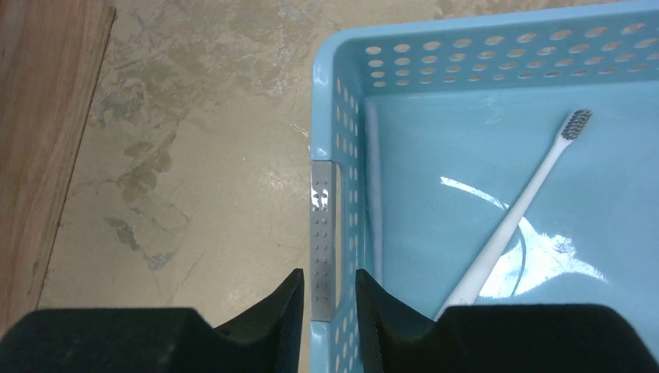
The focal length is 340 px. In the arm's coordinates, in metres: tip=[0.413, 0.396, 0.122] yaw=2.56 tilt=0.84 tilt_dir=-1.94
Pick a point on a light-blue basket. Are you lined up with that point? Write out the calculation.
Light-blue basket: at (447, 96)
Going straight down, the gripper lands at: (344, 263)
Gap right in the picture ≈ 0.061 m
Gap up in the picture ≈ 0.107 m
Picture right, in the arm's axes = (cos(yaw), sin(yaw)) = (cos(2.56), sin(2.56)) = (-0.836, 0.549)
Picture up, in the arm's axes = (-sin(yaw), cos(yaw)) = (-0.549, -0.836)
Move = gap right × picture right + gap up × picture up = 0.061 × (-0.836, 0.549) + 0.107 × (-0.549, -0.836) = (-0.110, -0.056) m
Target = tip + move = (0.413, 0.396) + (-0.110, -0.056) = (0.303, 0.340) m
Distance to move = √((-0.110)² + (-0.056)²) = 0.123 m
Lined up (within 0.02 m)? 0.123 ≥ 0.02, so no
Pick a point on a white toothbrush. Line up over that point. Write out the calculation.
White toothbrush: at (463, 295)
Going straight down, the gripper lands at: (344, 263)
Gap right in the picture ≈ 0.068 m
Gap up in the picture ≈ -0.028 m
Picture right, in the arm's axes = (cos(yaw), sin(yaw)) = (cos(2.56), sin(2.56)) = (-0.836, 0.549)
Picture up, in the arm's axes = (-sin(yaw), cos(yaw)) = (-0.549, -0.836)
Move = gap right × picture right + gap up × picture up = 0.068 × (-0.836, 0.549) + (-0.028) × (-0.549, -0.836) = (-0.041, 0.061) m
Target = tip + move = (0.413, 0.396) + (-0.041, 0.061) = (0.372, 0.457) m
Distance to move = √((-0.041)² + 0.061²) = 0.073 m
Lined up before moving (within 0.02 m)? 0.073 ≥ 0.02, so no
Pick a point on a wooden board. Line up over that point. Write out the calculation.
Wooden board: at (54, 30)
Going straight down, the gripper lands at: (344, 263)
Gap right in the picture ≈ -0.267 m
Gap up in the picture ≈ 0.189 m
Picture right, in the arm's axes = (cos(yaw), sin(yaw)) = (cos(2.56), sin(2.56)) = (-0.836, 0.549)
Picture up, in the arm's axes = (-sin(yaw), cos(yaw)) = (-0.549, -0.836)
Move = gap right × picture right + gap up × picture up = -0.267 × (-0.836, 0.549) + 0.189 × (-0.549, -0.836) = (0.119, -0.305) m
Target = tip + move = (0.413, 0.396) + (0.119, -0.305) = (0.532, 0.091) m
Distance to move = √(0.119² + (-0.305)²) = 0.327 m
Lined up before moving (within 0.02 m)? 0.327 ≥ 0.02, so no
